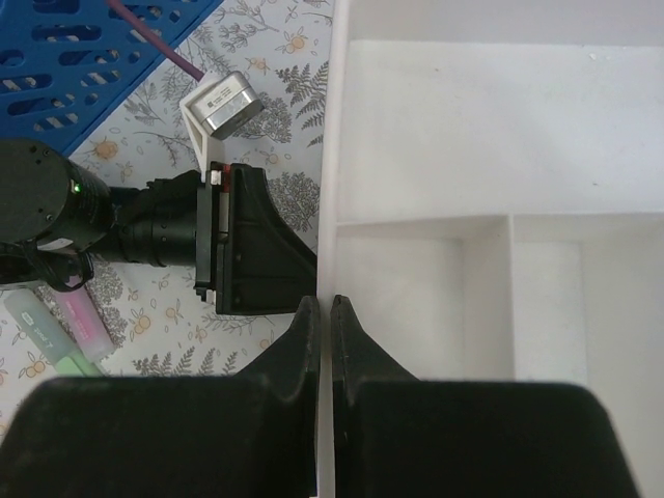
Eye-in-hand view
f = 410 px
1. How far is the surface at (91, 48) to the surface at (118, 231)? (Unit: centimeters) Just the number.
17.1
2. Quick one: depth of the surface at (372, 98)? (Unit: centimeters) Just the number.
18.6
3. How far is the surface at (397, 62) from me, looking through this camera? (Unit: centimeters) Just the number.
19.0
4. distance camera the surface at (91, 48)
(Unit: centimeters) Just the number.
32.5
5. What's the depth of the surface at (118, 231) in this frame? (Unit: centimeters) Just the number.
26.6
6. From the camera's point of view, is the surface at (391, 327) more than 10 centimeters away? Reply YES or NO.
YES.
